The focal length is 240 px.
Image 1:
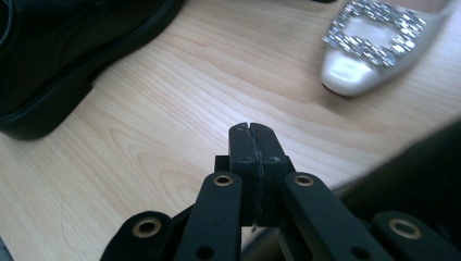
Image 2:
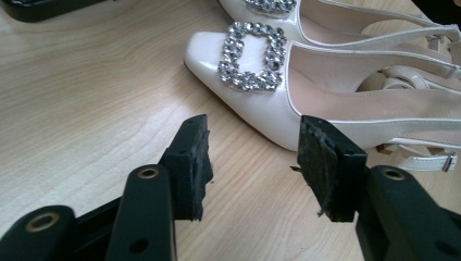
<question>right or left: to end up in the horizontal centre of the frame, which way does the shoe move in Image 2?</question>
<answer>left</answer>
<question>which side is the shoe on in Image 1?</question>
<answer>left</answer>
